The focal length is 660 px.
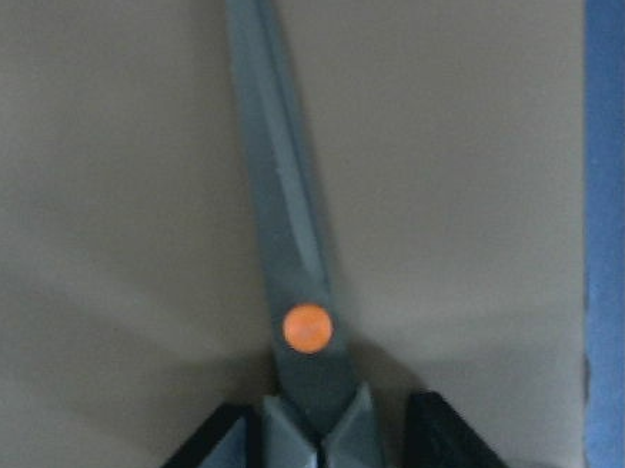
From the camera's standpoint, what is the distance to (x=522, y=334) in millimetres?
156

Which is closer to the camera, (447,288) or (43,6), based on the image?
(43,6)

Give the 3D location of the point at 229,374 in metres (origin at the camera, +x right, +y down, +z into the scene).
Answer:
(-0.018, 0.031, 0.147)

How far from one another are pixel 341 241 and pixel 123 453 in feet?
0.218

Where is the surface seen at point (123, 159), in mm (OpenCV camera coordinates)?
(-40, -16, 136)

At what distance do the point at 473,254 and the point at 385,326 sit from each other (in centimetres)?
2.5

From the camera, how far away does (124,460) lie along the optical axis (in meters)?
0.146

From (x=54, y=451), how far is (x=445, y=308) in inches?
3.60

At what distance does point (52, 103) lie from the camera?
13.2 centimetres

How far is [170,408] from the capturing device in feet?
0.479

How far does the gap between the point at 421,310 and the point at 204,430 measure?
5.4cm

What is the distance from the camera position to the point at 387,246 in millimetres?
147

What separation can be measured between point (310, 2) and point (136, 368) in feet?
0.285

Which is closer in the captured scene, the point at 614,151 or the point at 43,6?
the point at 43,6

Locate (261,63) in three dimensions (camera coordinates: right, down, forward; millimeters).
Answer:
(-10, -35, 133)

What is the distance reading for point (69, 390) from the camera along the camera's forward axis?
0.142 m

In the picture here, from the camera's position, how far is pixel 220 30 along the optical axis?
13.4 cm

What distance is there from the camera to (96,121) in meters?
0.134

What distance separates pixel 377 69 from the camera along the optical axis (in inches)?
5.54

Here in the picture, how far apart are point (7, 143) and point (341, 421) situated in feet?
0.293
